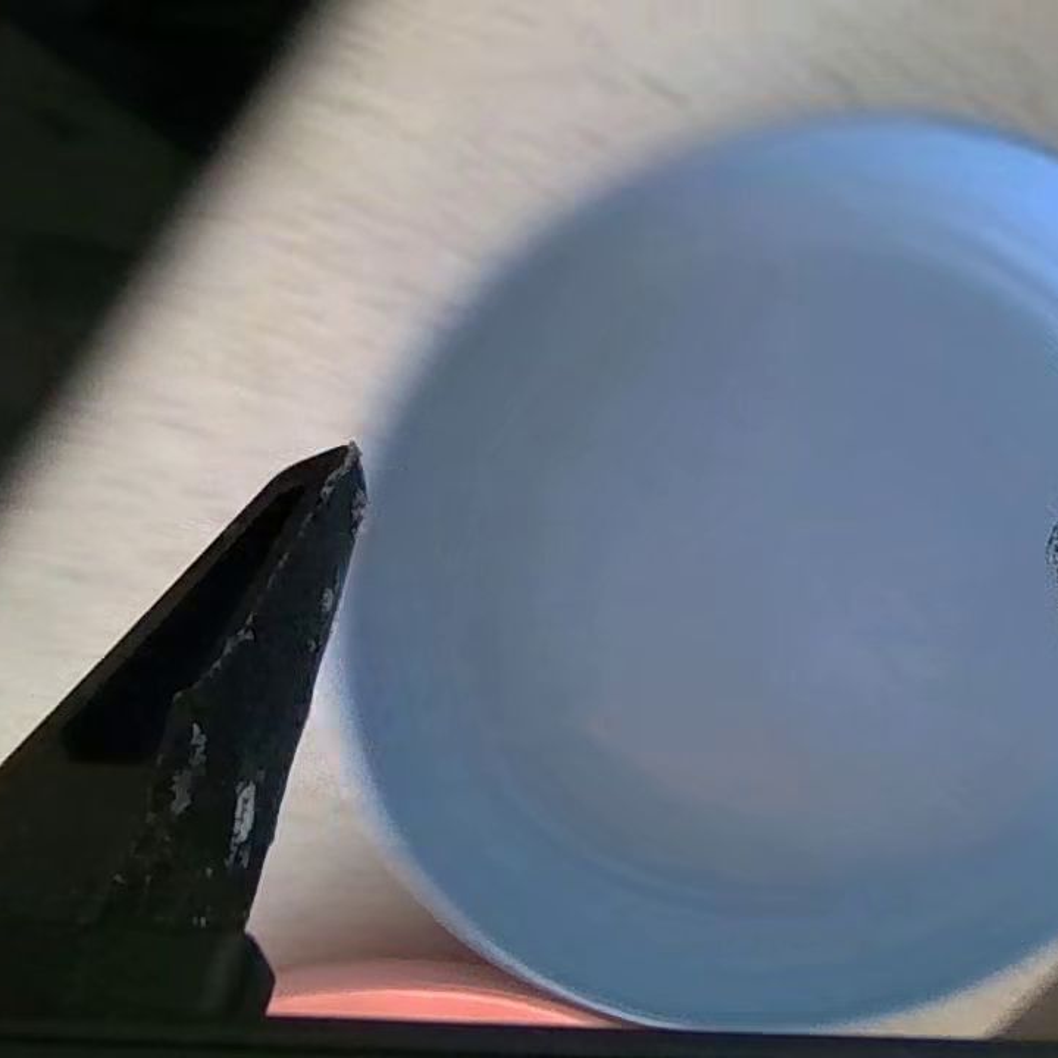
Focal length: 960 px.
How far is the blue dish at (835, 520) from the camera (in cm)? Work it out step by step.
Real size ≈ 21.1 cm
Opposite edges: (570, 996), (1043, 150)
Size in the image = √((1043 - 570)² + (996 - 150)²) = 969 px
Distance = focal length × real size / size in the image = 960 × 21.1 / 969 = 20.9 cm
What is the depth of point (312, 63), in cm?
17.4
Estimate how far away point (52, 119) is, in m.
0.17
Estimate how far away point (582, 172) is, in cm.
18.6
